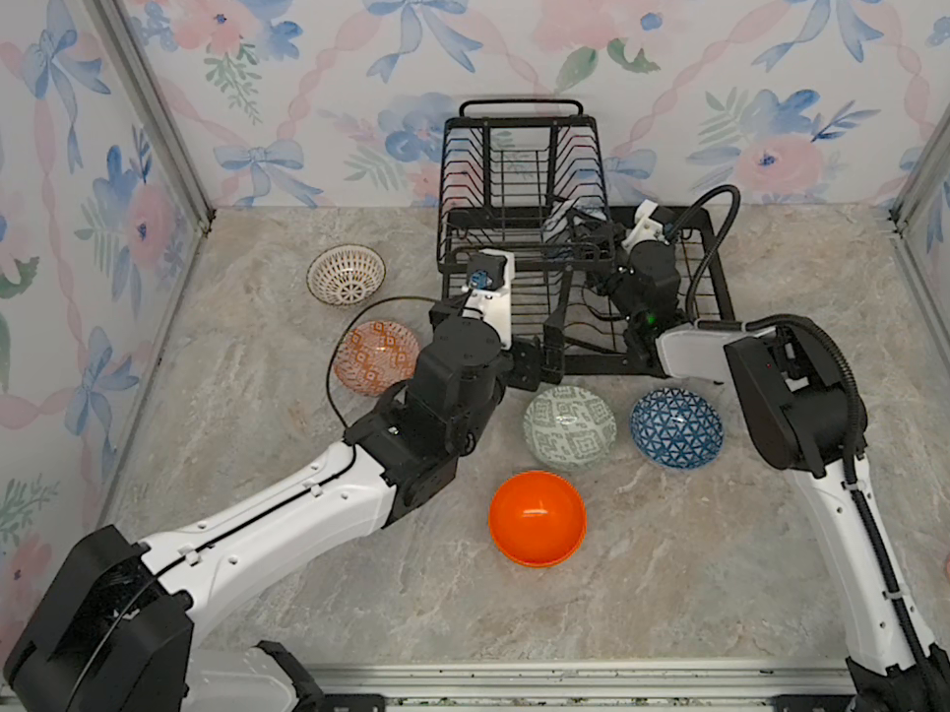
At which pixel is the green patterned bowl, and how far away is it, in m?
(570, 427), 0.961 m
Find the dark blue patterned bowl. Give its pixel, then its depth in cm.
(678, 429), 96.3 cm
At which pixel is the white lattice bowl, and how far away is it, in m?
(348, 275), 1.116 m
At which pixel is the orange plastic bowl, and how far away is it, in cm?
(538, 518), 87.3 cm
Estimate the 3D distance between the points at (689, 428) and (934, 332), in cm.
43.6
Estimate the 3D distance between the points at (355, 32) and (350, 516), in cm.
70.7
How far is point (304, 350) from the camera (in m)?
1.064
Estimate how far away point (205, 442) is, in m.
0.970
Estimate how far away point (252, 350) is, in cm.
106.2
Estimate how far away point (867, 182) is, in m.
1.220
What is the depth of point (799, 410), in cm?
67.6
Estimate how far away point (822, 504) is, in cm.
67.1
